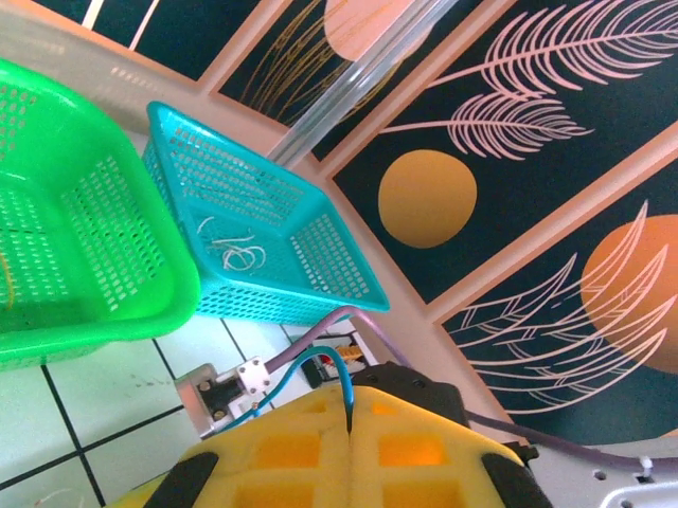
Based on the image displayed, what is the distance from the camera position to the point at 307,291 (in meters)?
0.460

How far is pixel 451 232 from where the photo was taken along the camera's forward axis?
0.736 meters

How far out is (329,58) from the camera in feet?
2.375

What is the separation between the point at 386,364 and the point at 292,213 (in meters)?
0.499

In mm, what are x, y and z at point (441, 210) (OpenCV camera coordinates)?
(185, -82, 744)

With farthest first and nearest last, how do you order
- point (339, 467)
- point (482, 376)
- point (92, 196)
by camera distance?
1. point (482, 376)
2. point (92, 196)
3. point (339, 467)

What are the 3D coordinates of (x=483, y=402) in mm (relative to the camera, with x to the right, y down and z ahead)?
(251, 251, 713)

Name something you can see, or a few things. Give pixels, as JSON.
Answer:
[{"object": "thin teal cable", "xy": [320, 350]}]

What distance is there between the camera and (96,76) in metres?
0.501

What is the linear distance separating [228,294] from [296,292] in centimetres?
6.9

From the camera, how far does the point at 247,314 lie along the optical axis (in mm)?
491

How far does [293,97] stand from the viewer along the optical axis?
0.754 m

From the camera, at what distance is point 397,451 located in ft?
0.233

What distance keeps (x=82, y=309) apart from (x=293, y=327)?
28.9 cm

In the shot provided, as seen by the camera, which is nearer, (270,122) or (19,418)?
(19,418)

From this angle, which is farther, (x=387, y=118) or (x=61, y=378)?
(x=387, y=118)

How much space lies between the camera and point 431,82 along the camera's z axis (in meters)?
0.746

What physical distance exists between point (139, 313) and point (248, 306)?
0.459ft
